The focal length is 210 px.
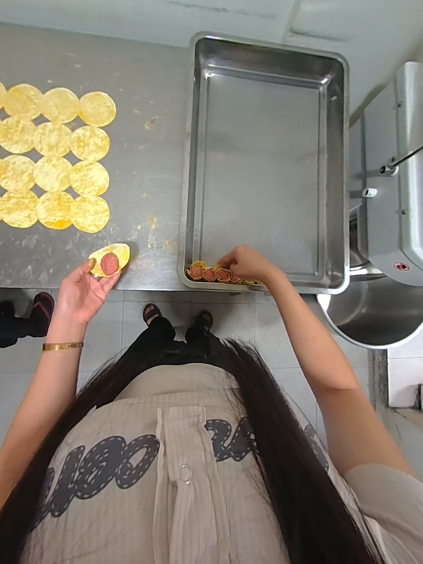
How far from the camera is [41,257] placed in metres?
0.462

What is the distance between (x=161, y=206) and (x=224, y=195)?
5.99 inches

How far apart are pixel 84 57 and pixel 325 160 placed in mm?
643

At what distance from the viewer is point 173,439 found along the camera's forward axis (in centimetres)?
16.1

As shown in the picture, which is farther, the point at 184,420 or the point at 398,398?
the point at 398,398

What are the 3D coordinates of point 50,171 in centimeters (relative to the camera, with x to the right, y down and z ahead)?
(-35.7, -24.7, 47.2)

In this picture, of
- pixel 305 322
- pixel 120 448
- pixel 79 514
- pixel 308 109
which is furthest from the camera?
pixel 308 109

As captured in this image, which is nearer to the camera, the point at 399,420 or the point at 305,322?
the point at 305,322

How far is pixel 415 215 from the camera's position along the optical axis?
474 mm

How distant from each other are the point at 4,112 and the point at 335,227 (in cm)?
78.9

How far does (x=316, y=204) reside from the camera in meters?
0.533

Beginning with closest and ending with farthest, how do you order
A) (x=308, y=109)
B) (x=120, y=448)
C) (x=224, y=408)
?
(x=120, y=448)
(x=224, y=408)
(x=308, y=109)

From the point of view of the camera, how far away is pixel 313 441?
0.601 ft

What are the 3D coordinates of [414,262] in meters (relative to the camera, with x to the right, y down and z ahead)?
(0.473, -0.046, 0.496)

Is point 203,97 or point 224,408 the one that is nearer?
point 224,408

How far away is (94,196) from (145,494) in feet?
1.722

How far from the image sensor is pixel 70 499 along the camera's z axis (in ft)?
0.437

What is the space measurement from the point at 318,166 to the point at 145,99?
1.498 feet

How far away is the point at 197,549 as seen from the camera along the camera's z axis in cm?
11.6

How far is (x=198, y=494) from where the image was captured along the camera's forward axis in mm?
137

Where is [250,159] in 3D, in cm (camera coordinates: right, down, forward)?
(9.6, -30.2, 52.4)

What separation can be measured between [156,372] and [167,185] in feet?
1.326

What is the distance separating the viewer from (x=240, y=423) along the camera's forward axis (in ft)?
0.575
